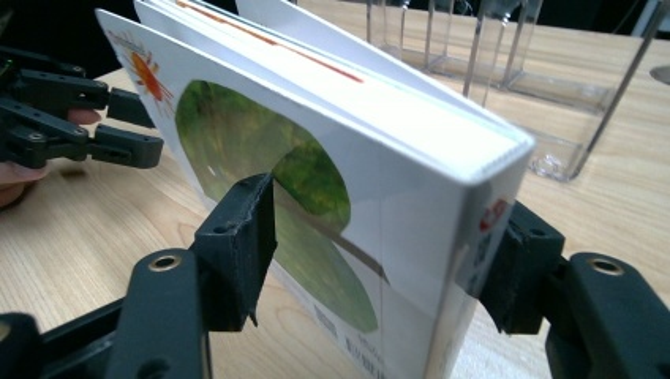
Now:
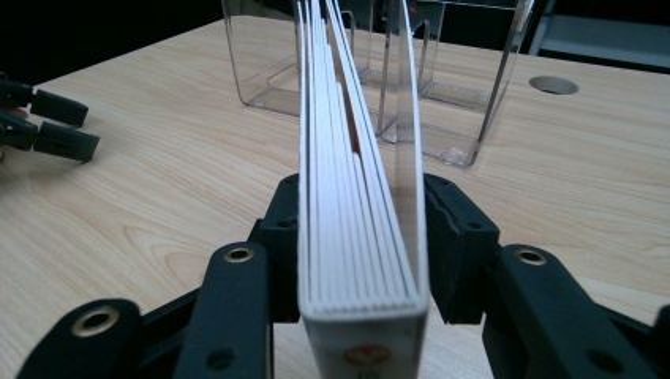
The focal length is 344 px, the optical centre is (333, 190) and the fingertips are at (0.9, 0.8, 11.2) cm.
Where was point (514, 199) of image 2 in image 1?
[631, 227]
